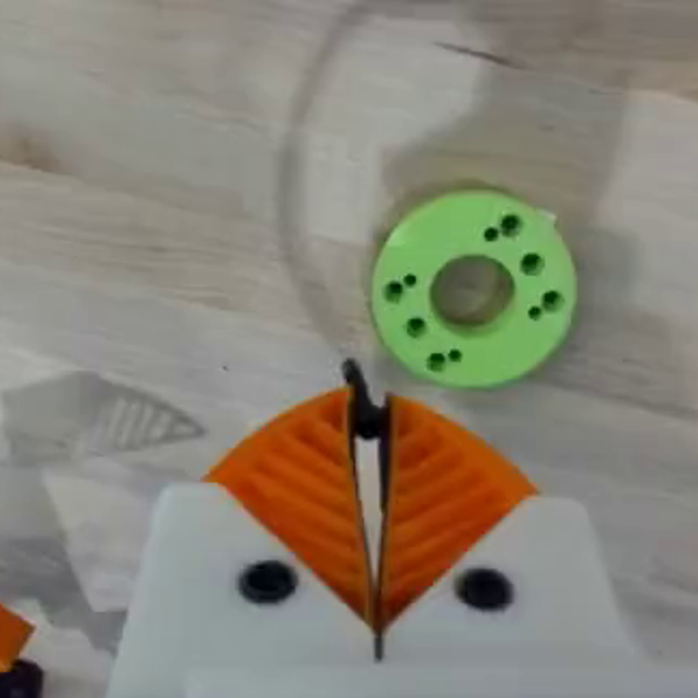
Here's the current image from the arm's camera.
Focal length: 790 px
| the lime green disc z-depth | 36 cm |
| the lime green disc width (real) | 9 cm |
